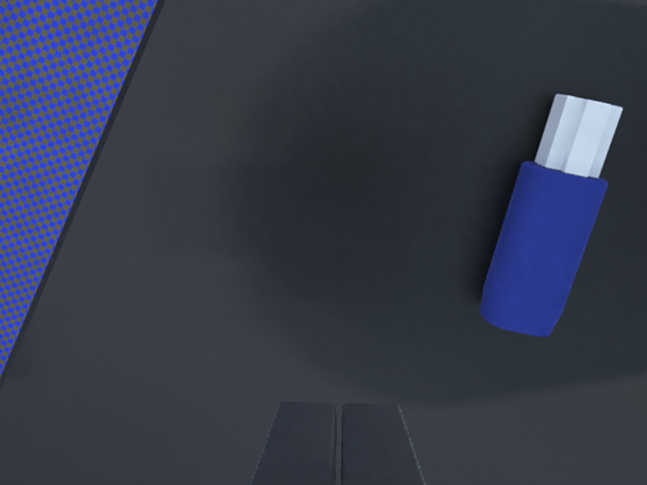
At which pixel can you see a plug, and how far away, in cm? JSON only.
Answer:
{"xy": [550, 218], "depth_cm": 11.9}

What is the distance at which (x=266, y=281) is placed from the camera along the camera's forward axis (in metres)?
0.139

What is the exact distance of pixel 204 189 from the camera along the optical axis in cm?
13.2

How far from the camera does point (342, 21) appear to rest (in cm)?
12.1

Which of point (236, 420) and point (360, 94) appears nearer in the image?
point (360, 94)

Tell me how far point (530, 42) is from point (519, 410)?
3.56 inches

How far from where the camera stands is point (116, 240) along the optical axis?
0.137 metres

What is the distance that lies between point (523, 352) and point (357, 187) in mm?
59

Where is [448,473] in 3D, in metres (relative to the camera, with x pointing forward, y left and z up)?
(0.154, -0.034, -0.062)

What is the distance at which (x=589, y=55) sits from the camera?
0.400 ft

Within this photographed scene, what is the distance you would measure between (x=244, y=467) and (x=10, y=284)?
32.58 inches

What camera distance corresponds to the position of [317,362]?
145mm

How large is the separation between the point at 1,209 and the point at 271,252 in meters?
0.818

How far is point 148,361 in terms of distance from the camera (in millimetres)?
146

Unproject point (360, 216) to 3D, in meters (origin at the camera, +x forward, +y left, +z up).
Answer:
(0.134, -0.009, 0.006)

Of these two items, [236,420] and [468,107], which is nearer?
[468,107]

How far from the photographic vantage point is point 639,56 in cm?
12.2

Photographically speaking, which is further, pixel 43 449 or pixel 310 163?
pixel 43 449
